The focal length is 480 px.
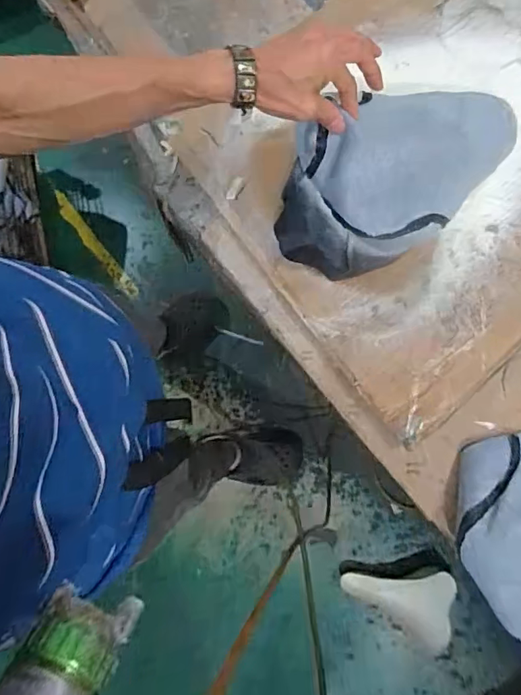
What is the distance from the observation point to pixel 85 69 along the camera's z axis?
35.5 cm

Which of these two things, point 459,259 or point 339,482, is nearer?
point 459,259

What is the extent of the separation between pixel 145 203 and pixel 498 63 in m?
1.125

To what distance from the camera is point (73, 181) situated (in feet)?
5.135

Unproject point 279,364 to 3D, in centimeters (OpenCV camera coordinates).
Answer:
(6.4, 2.3, 142.0)

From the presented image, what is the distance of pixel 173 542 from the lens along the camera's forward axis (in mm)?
1503

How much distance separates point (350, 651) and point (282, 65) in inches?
52.87

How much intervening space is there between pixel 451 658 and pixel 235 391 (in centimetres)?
80.4

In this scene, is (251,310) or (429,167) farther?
(251,310)

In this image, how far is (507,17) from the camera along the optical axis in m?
0.602

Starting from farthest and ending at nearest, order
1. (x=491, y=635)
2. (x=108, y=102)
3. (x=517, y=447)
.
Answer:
1. (x=491, y=635)
2. (x=517, y=447)
3. (x=108, y=102)

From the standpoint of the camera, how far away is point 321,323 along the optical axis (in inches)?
25.10

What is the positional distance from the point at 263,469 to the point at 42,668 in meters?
1.174

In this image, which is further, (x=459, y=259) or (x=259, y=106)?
(x=459, y=259)

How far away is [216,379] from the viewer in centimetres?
144.3

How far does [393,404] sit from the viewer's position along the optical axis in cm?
60.3

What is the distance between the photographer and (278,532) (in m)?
1.396

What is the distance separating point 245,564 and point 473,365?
3.224 feet

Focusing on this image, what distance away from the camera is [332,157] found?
0.470m

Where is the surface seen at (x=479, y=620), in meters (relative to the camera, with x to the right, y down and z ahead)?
(0.547, 0.623, 1.333)

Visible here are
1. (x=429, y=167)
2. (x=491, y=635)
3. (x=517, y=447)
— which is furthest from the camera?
(x=491, y=635)

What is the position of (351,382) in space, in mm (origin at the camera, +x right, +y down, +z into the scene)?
(120, 34, 630)

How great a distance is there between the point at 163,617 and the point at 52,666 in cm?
136.6
